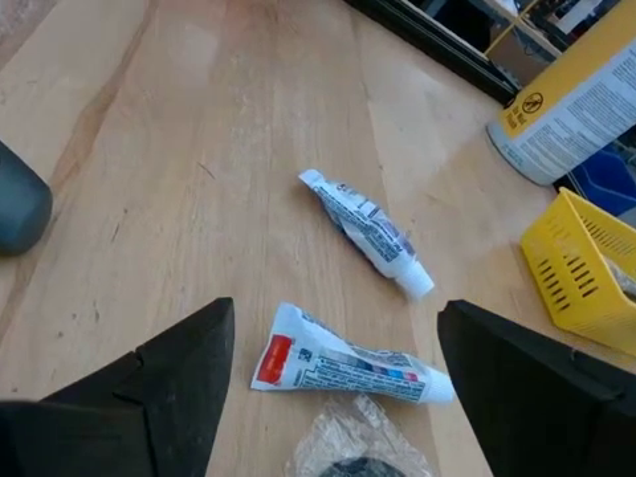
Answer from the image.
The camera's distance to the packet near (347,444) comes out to 17.7 cm.
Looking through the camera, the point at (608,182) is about 308.2 cm away.
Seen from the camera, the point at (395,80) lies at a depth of 46.0 cm.
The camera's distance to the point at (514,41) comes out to 186.8 cm.
